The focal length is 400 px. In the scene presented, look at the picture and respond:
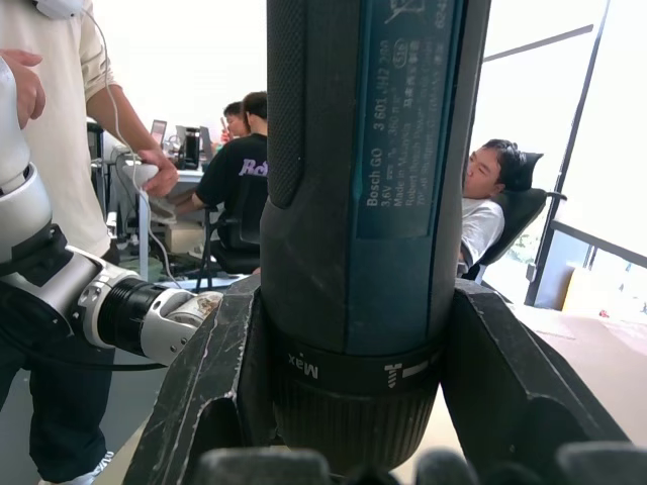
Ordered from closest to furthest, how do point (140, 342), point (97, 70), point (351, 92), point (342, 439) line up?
point (351, 92), point (342, 439), point (140, 342), point (97, 70)

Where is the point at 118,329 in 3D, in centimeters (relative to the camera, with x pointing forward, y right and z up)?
(30.2, -15.8, -6.9)

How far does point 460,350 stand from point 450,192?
0.101 feet

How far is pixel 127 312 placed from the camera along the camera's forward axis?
301 mm

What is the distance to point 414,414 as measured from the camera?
3.12 inches

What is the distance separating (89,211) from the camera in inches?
32.04

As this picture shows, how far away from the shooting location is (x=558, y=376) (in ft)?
0.194

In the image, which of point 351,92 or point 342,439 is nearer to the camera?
point 351,92

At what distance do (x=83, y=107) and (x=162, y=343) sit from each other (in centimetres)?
70.1

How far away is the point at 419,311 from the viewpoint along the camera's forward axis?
0.226 feet

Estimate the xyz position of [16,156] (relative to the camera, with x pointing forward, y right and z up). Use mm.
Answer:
(256, -201, 55)

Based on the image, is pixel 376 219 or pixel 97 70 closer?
pixel 376 219

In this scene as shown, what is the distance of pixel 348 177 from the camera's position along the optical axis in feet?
0.197

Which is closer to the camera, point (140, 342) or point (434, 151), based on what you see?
point (434, 151)

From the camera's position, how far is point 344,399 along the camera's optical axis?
0.073m

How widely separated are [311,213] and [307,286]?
0.013 meters

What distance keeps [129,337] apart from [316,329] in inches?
11.02

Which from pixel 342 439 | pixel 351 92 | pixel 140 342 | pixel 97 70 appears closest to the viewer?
pixel 351 92

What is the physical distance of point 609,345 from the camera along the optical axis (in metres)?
0.594

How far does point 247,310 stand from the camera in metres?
0.073

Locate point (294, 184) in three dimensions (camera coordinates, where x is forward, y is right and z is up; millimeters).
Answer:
(65, -5, 9)

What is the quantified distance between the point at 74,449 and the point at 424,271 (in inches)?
45.46

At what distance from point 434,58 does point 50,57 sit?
2.828 ft
